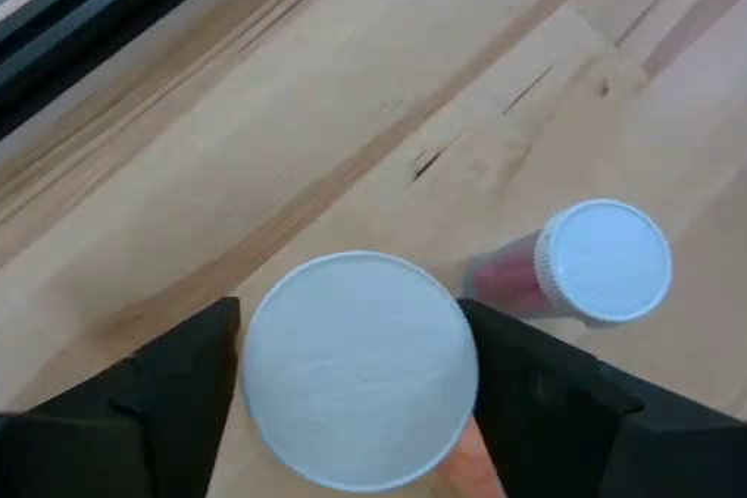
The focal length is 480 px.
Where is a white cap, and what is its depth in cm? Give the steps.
Position in the image: (600, 249)
Edge pixels: (539, 278), (668, 246)
Size in the image = √((668 - 539)² + (278 - 246)²) = 133 px
Physical size ≈ 2.8 cm
Distance = focal length × physical size / size in the image = 480 × 2.8 / 133 = 10.1 cm
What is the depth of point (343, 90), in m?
0.17
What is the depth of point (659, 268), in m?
0.10
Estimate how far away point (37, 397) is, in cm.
15.2
